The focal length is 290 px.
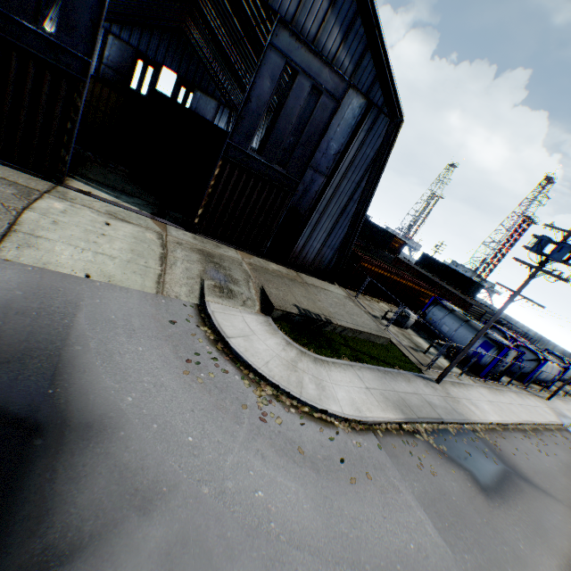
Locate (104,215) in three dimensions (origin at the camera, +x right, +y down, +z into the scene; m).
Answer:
(-7.63, -2.96, 12.06)

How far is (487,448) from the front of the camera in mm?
12461

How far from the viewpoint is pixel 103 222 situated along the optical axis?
1144 cm

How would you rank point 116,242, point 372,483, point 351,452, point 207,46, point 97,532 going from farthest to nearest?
1. point 207,46
2. point 116,242
3. point 351,452
4. point 372,483
5. point 97,532

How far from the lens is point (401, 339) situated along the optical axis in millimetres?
19422

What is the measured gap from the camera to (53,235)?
30.9 ft

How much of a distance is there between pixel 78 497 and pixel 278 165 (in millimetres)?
15220

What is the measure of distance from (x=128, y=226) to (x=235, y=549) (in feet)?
38.9

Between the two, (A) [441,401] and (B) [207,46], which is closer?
(A) [441,401]

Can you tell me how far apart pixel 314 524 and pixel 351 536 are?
0.92 m

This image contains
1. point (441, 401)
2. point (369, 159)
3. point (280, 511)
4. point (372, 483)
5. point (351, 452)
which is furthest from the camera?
point (369, 159)

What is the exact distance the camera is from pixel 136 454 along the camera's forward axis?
5375 millimetres

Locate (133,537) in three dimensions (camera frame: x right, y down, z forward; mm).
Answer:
(-2321, 3845, 4355)

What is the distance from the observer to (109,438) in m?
5.38

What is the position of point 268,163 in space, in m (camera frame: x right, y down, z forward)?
(-0.88, -6.50, 15.23)

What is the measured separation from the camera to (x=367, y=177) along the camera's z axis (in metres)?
18.0

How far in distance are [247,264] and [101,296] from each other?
26.0ft

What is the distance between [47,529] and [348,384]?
9.04 m

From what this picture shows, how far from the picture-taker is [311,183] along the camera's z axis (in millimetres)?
16875

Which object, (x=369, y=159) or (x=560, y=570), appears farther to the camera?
(x=369, y=159)

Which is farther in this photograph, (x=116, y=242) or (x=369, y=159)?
(x=369, y=159)

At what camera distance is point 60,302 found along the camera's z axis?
7688 millimetres

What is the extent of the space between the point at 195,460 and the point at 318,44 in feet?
56.3
